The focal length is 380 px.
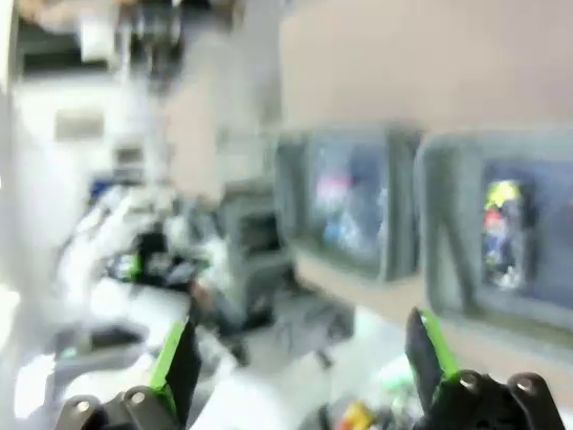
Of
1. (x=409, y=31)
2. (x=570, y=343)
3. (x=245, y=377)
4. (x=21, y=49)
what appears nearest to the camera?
(x=570, y=343)

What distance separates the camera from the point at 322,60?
0.663 m

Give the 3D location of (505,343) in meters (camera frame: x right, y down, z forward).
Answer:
(0.226, 0.130, 0.334)

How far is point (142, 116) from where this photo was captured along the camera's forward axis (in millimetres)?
5139

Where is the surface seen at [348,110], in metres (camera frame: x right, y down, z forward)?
(0.104, -0.175, 0.624)

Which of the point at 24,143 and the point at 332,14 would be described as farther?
the point at 24,143

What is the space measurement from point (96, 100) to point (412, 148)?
5.366 m

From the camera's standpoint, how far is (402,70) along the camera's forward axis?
0.505m

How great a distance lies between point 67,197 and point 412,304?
5.415 meters

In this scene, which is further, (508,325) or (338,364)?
(338,364)

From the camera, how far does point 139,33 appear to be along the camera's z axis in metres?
3.902

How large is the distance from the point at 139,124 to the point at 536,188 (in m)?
5.507

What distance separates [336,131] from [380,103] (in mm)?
83

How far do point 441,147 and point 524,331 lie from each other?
221 mm

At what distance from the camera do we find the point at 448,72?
43.5cm

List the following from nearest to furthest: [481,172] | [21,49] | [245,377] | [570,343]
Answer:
[570,343] → [481,172] → [245,377] → [21,49]

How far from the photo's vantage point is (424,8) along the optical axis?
1.453ft

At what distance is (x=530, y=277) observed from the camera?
36.6 cm

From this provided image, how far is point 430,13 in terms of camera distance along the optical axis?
17.27 inches

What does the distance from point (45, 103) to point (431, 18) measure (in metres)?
5.411

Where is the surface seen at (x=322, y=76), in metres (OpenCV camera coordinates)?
(0.066, -0.255, 0.675)

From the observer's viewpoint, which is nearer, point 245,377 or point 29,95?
point 245,377

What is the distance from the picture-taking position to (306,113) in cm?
73.8
